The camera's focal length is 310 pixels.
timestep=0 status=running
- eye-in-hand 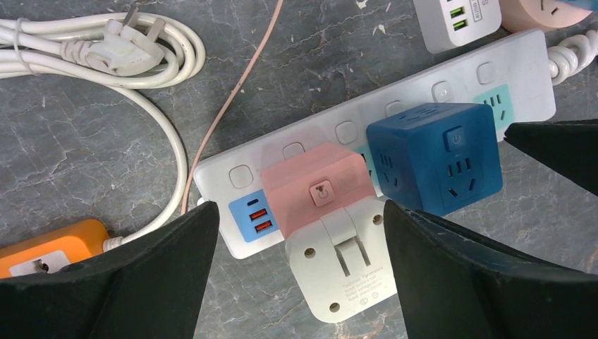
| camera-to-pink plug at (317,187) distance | 17 centimetres. |
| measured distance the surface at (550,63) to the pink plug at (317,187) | 24 centimetres. |
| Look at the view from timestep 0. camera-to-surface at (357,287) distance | 17 centimetres. |
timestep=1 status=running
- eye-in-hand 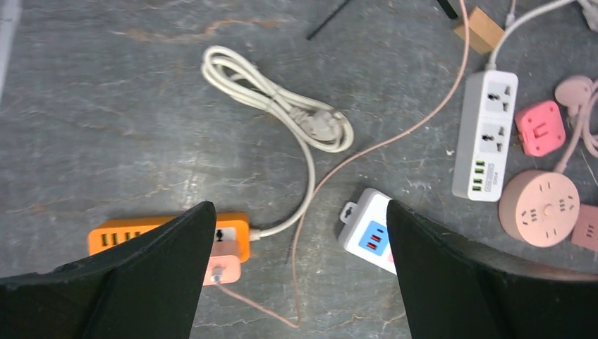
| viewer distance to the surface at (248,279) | 37 centimetres. |
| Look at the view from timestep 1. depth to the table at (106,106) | 32 centimetres. |
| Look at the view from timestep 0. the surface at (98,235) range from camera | 22 centimetres. |
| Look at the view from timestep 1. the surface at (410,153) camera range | 39 centimetres. |
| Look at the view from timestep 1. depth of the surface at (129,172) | 33 centimetres. |
